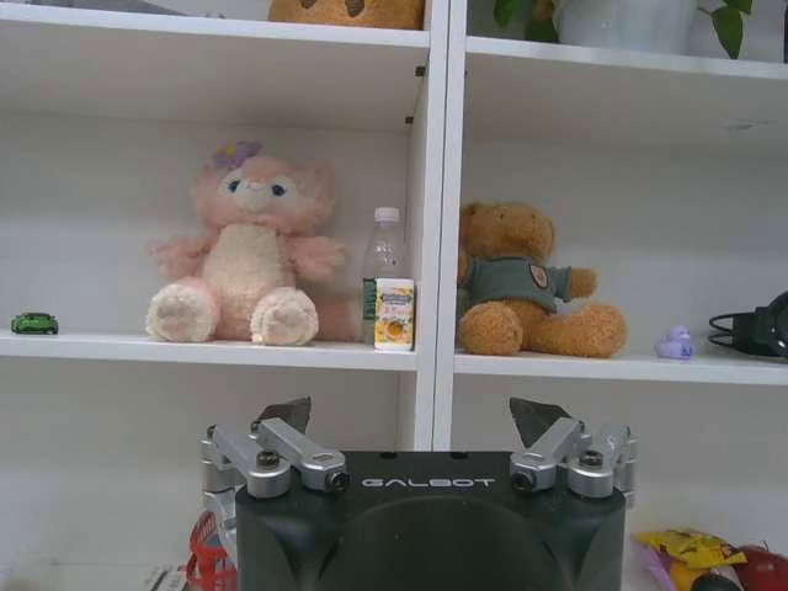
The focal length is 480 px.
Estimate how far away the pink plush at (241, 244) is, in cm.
60.6
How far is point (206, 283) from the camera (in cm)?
57.0
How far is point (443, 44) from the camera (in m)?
0.515
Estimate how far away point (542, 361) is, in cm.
50.9
